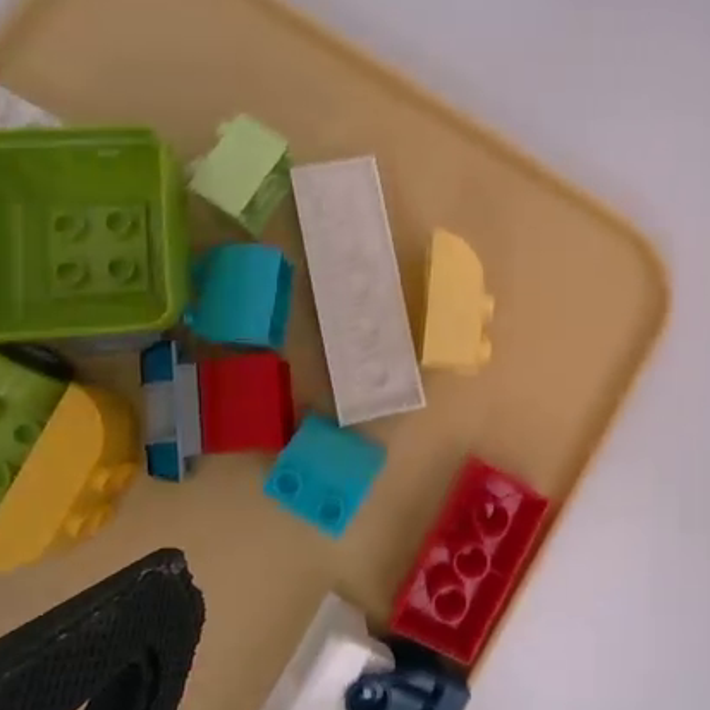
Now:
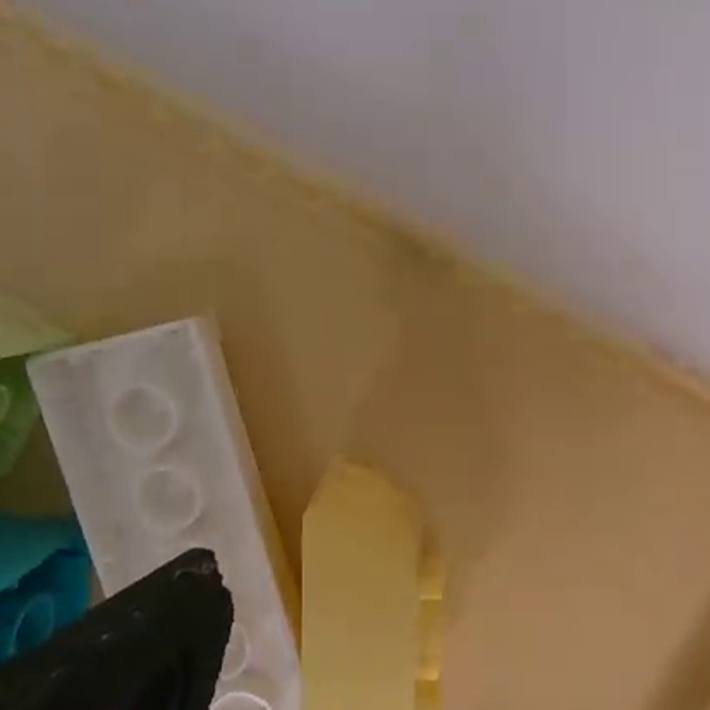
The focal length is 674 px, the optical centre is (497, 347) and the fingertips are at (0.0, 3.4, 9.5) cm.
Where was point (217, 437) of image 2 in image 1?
[377, 219]
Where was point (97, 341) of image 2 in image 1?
[322, 163]
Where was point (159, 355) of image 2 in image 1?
[352, 173]
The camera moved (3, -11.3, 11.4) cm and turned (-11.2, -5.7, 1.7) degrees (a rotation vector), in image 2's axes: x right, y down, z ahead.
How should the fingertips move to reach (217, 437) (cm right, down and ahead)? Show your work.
In image 1: (377, 219)
Lens distortion: small
Corrected for the turn = (377, 219) rotated by (11.2, 5.7, -1.7) degrees = (435, 81)
Disparity in y = 81 − 437 = -356 px
Pixels from centre = 81 − 347 = -266 px
Depth = (focal length × move down − pixels from centre × move ahead) ÷ disparity = (674 × (-11.3) − (-266) × 11.4) ÷ (-356) = (-7616.2 − (-3032.4)) ÷ (-356) = -4583.8 ÷ (-356) = 12.9 cm
Right of the camera = (x − centre x) × depth ÷ focal length = (217 − 497) × 12.9 ÷ 674 = -5.4 cm
Down from the camera = (y − centre y) × depth ÷ focal length = (437 − 347) × 12.9 ÷ 674 = 1.7 cm
From the fingertips = (right, down, depth) − fingertips = (-5.4, 1.7, 12.9) − (0.0, 3.4, 9.5) = (-5.4, -1.7, 3.4) cm
If I closed now, would that point be between the fingertips? no
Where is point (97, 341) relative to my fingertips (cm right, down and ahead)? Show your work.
In image 1: (322, 163)
Lens distortion: small
Corrected for the turn = (322, 163) rotated by (11.2, 5.7, -1.7) degrees = (374, 22)
Disparity in y = 22 − 341 = -319 px
Pixels from centre = 22 − 347 = -325 px
Depth = (focal length × move down − pixels from centre × move ahead) ÷ disparity = (674 × (-11.3) − (-325) × 11.4) ÷ (-319) = (-7616.2 − (-3705)) ÷ (-319) = -3911.2 ÷ (-319) = 12.3 cm
Right of the camera = (x − centre x) × depth ÷ focal length = (97 − 497) × 12.3 ÷ 674 = -7.3 cm
Down from the camera = (y − centre y) × depth ÷ focal length = (341 − 347) × 12.3 ÷ 674 = -0.1 cm
From the fingertips = (right, down, depth) − fingertips = (-7.3, -0.1, 12.3) − (0.0, 3.4, 9.5) = (-7.3, -3.5, 2.8) cm
If I closed now, would that point be between the fingertips? no
